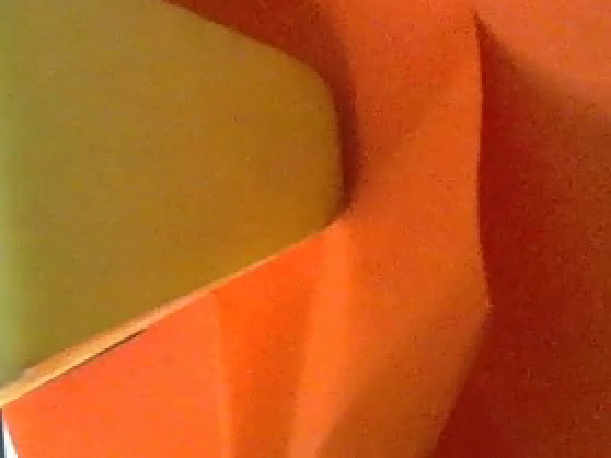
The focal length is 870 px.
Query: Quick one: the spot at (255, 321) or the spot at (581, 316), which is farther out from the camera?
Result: The spot at (255, 321).
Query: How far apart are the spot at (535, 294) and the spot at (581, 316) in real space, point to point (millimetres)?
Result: Roughly 4mm.
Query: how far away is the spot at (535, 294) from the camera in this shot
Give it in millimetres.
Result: Roughly 75mm.
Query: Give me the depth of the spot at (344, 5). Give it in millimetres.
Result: Roughly 85mm.
